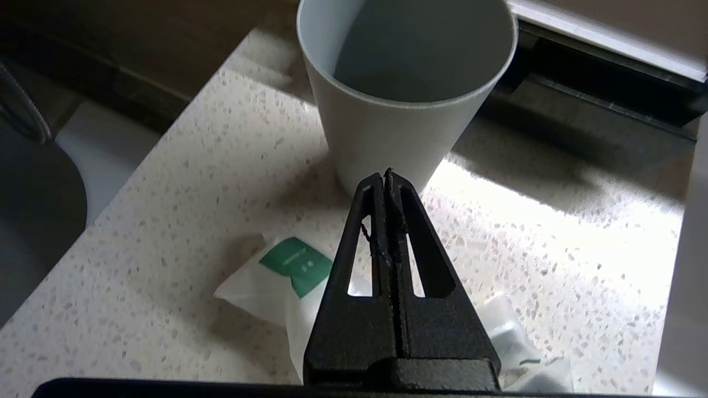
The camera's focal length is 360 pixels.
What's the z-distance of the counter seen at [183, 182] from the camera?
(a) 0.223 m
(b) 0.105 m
(a)
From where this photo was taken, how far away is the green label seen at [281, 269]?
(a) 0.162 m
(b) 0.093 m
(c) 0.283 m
(a)
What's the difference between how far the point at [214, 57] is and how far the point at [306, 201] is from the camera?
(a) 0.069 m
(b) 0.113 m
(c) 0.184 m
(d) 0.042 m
(c)
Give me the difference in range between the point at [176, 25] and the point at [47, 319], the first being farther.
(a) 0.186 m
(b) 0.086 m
(a)
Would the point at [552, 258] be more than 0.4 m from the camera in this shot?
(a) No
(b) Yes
(a)
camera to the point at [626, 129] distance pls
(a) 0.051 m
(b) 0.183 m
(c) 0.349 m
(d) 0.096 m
(b)
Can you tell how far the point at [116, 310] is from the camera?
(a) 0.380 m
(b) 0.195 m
(b)
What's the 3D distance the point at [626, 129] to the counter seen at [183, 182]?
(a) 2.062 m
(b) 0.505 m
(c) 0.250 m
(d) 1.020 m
(c)
